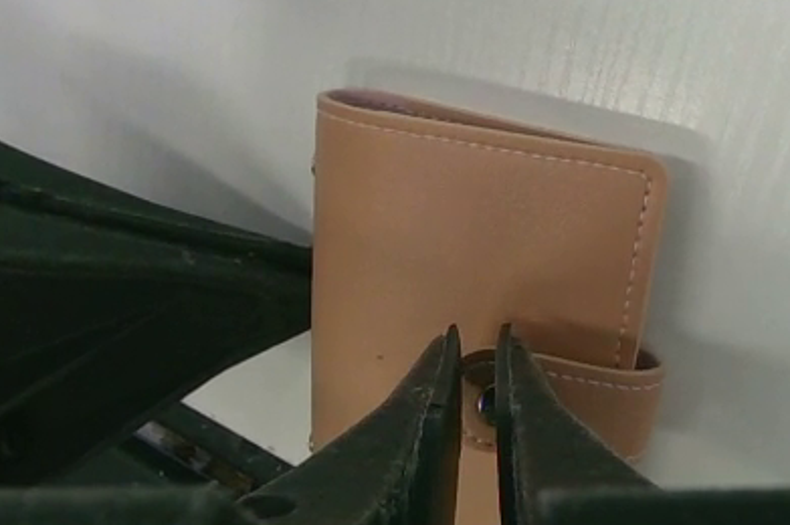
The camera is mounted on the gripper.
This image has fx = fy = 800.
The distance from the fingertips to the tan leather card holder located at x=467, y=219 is 3 cm.
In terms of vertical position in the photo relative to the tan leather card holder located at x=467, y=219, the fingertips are further down.
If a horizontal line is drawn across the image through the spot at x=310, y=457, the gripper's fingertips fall above it.
